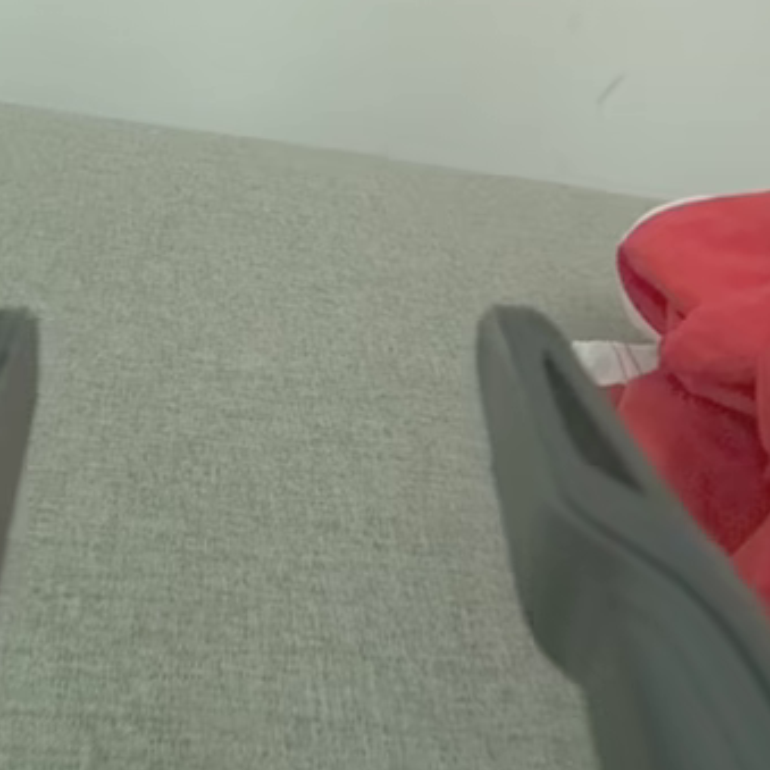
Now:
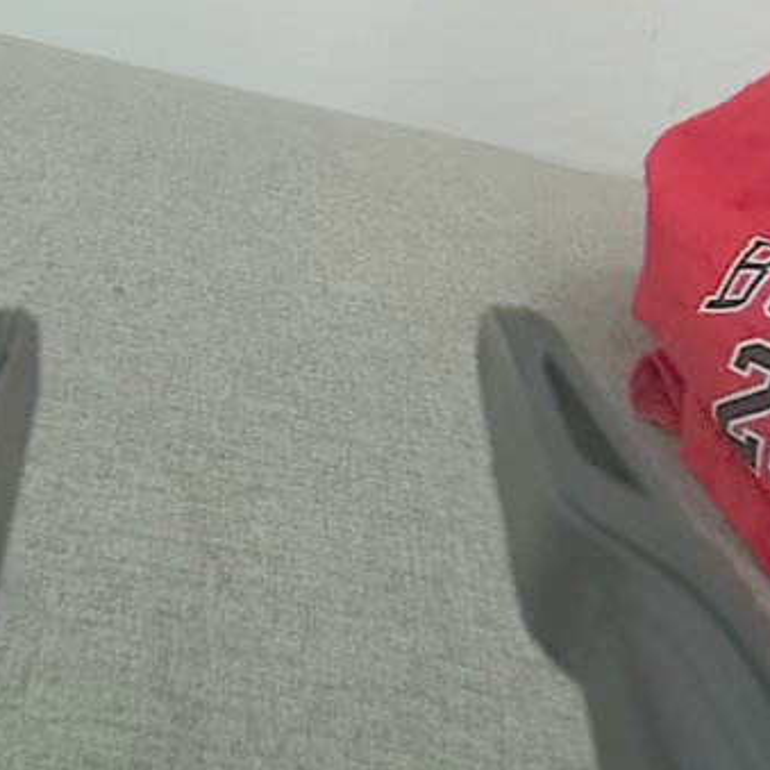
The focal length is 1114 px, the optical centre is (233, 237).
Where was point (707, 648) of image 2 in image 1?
on the gripper
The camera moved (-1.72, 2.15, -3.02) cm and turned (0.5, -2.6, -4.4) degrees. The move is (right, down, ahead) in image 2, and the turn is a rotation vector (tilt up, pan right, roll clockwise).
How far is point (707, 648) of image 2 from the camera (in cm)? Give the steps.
Same point in image 1: it moves with the camera, so can't triangulate
Estimated depth ≈ 6.7 cm
